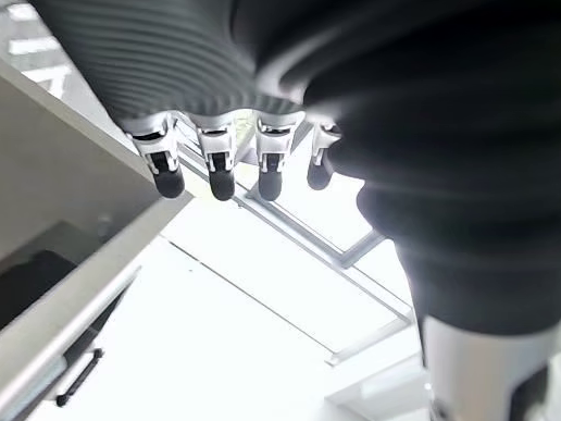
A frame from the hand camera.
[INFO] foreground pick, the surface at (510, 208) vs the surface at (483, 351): the surface at (510, 208)
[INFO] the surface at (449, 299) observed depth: 10.1 centimeters
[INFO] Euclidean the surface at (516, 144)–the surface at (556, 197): 1.8 centimeters
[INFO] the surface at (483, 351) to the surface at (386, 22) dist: 10.0 centimeters
